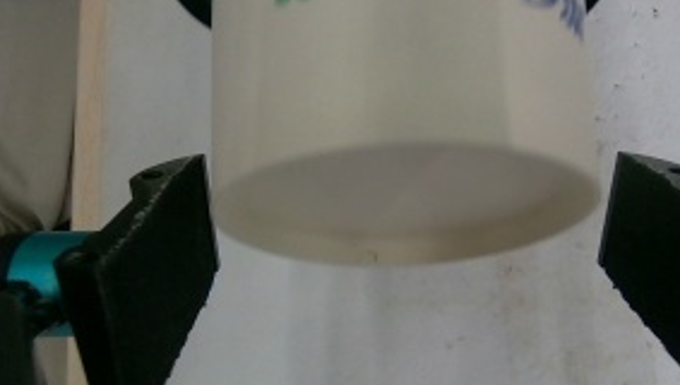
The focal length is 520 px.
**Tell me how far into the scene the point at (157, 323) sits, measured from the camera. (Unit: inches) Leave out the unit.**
3.1

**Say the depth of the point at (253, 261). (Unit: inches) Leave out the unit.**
7.3

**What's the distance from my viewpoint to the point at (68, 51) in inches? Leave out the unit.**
14.4

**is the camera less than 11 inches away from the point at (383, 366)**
yep

